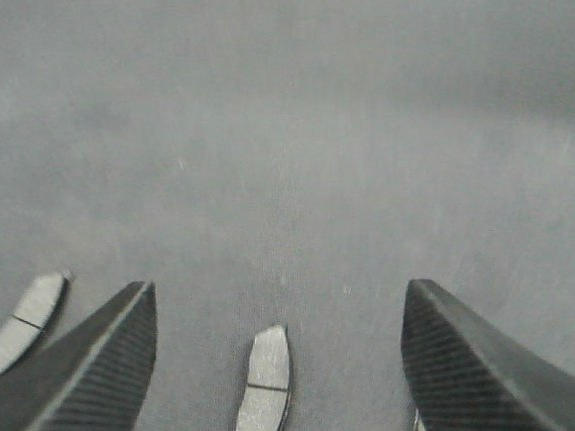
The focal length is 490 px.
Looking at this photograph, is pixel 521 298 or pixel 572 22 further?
pixel 572 22

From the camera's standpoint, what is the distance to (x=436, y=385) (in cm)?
10.4

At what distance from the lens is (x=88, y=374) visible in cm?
8.5

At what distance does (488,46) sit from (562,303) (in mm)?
337

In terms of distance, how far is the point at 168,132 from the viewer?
0.555m

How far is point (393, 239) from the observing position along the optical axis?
459mm

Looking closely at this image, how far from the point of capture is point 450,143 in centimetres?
51.9

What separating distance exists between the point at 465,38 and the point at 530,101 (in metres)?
0.126

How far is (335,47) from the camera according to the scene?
619 mm

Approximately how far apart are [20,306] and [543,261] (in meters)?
0.461

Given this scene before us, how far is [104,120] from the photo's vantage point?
572mm

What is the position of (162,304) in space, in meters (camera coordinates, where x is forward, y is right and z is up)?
(0.438, -0.112, -0.079)

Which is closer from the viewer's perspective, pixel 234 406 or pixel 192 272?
pixel 234 406

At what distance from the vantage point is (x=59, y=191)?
1.697 ft

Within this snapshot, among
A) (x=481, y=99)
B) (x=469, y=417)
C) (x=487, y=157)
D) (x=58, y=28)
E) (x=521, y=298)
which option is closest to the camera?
(x=469, y=417)

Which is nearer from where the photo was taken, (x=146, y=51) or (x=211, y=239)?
(x=211, y=239)

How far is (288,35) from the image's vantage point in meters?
0.639

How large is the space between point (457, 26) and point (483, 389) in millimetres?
634

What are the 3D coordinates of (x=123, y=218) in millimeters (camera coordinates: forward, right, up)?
(493, -165, -3)

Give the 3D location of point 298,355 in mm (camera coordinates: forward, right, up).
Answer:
(407, 9, -114)

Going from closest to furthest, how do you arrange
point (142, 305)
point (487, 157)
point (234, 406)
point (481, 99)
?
point (142, 305) → point (234, 406) → point (487, 157) → point (481, 99)

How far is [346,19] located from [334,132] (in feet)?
0.671

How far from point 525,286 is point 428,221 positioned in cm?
9.7
